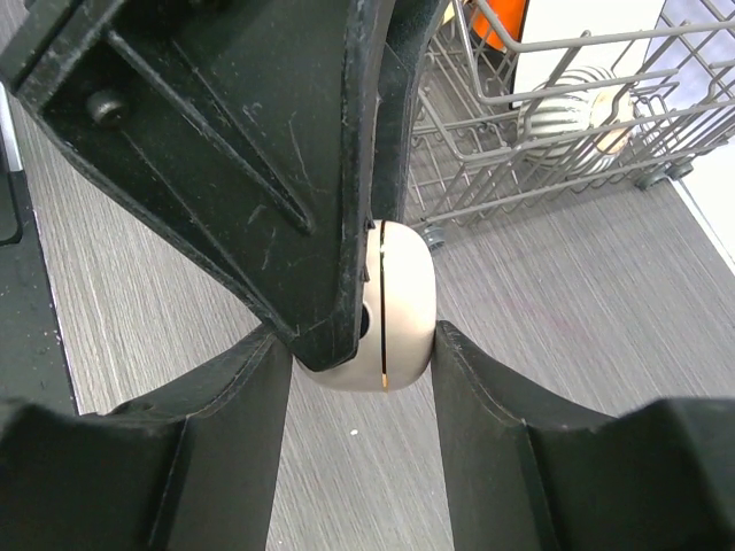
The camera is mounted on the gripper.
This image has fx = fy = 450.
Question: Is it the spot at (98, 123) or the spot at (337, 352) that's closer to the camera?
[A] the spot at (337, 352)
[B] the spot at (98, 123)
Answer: [B] the spot at (98, 123)

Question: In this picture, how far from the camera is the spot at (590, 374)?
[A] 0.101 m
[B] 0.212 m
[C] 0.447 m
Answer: [C] 0.447 m

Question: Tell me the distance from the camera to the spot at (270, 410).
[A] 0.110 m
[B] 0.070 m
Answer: [A] 0.110 m

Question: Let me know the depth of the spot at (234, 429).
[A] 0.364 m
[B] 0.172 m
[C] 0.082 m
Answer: [C] 0.082 m

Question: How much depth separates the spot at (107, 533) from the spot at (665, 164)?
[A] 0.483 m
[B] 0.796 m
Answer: [A] 0.483 m

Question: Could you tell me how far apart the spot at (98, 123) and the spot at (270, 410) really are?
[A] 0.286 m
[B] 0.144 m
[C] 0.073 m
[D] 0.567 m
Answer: [C] 0.073 m

